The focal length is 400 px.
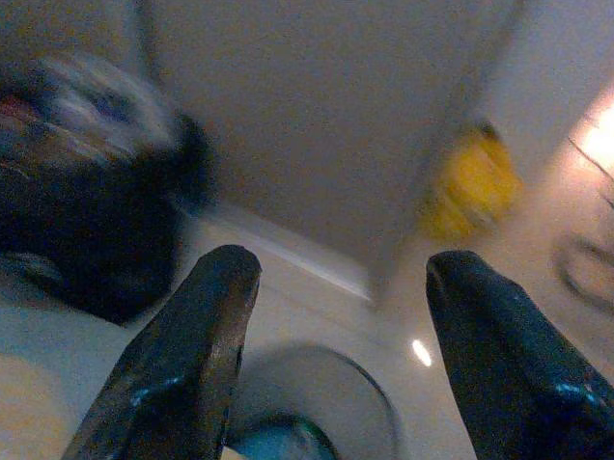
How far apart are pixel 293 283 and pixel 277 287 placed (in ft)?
0.126

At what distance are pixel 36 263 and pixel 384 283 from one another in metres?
0.648

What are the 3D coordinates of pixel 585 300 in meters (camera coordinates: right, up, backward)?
(0.702, -0.178, -0.982)

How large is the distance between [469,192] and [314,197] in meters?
0.396

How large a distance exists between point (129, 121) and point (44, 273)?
30.1 cm

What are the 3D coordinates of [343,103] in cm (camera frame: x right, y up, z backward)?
(6.1, 21.5, -66.6)

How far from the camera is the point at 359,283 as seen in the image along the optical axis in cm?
91.9

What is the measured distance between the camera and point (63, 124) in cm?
66.1

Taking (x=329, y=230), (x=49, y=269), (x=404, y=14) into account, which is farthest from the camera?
(x=329, y=230)

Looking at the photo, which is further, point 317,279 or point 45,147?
point 317,279

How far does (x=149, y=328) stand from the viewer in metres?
0.068

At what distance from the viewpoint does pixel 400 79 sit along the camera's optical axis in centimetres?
59.8

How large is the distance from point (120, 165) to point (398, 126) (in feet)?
1.499

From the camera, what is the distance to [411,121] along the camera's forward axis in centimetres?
63.4

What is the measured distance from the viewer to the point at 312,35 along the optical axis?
2.008 ft

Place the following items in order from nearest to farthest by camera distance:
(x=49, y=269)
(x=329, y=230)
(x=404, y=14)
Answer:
(x=404, y=14)
(x=49, y=269)
(x=329, y=230)

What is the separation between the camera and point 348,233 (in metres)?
0.861

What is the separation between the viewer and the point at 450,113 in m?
0.586

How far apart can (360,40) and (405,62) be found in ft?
0.247

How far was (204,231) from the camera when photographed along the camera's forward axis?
0.967 metres

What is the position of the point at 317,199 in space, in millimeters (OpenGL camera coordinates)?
(22, 65, -834)

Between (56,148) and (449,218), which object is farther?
(449,218)

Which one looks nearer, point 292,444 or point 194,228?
point 292,444
